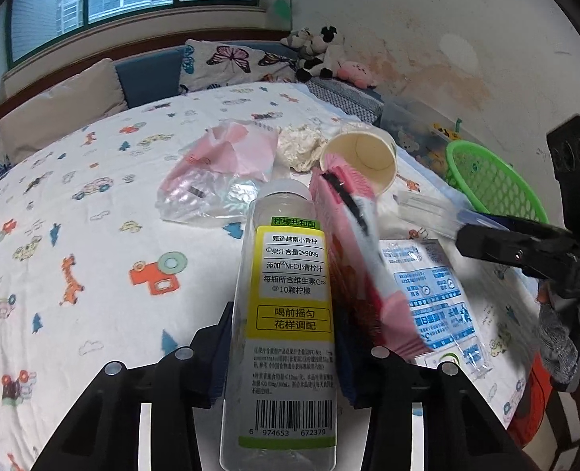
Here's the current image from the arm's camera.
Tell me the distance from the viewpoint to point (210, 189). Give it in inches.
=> 7
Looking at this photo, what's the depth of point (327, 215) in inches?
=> 5
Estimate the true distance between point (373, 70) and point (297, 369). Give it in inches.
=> 55
